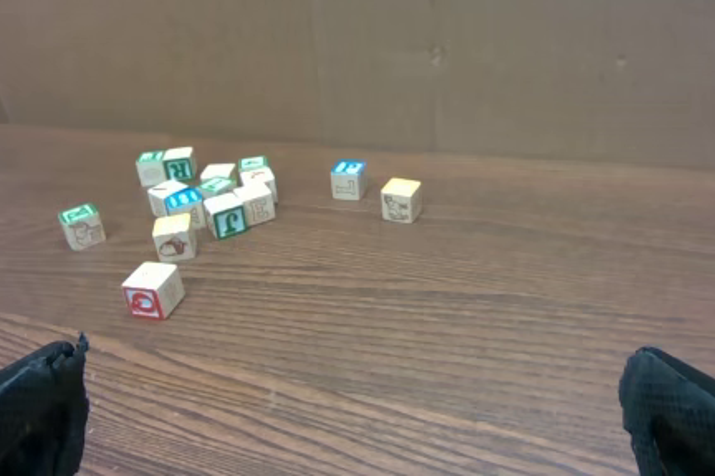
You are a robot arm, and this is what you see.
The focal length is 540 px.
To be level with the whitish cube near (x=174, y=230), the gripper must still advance 0.327 metres.
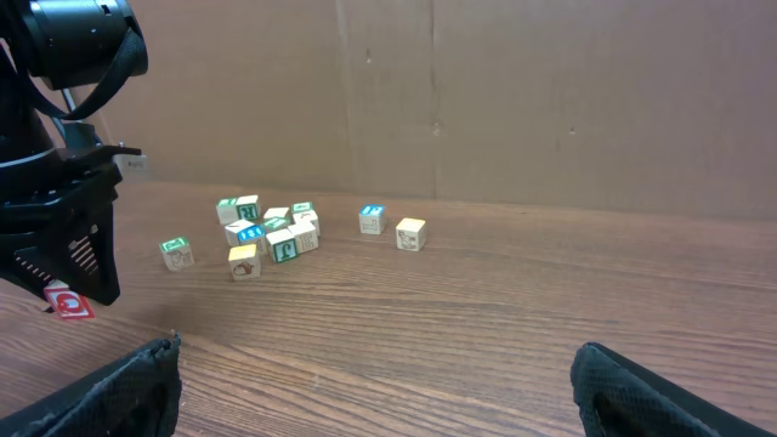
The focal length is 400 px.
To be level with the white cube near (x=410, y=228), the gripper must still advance 0.370 metres.
